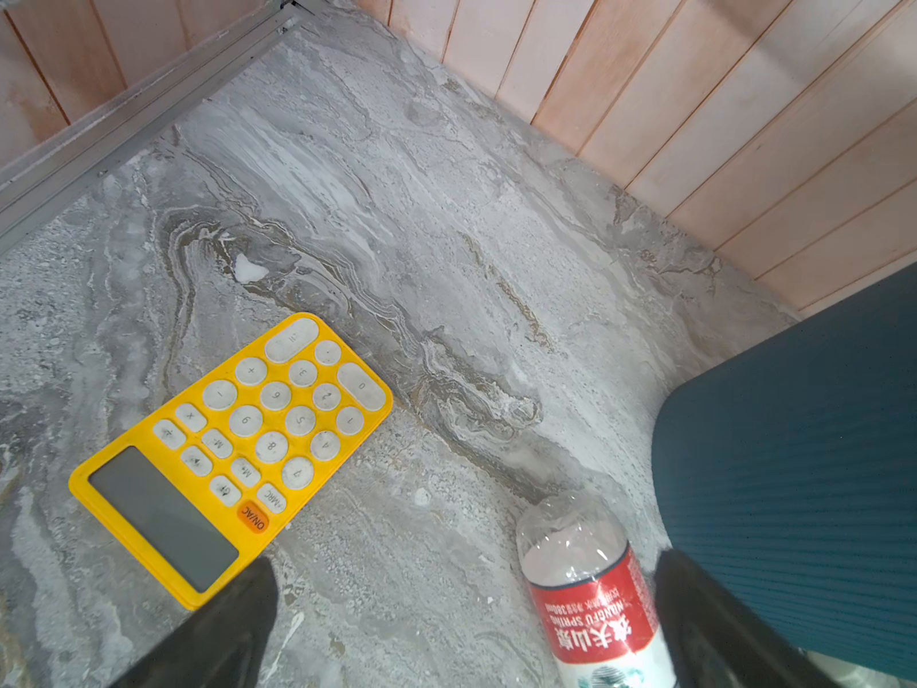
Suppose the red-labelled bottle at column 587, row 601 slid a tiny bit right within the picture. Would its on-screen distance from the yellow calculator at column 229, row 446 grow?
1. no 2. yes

2. yes

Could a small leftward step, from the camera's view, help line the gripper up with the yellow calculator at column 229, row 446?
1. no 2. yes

2. yes

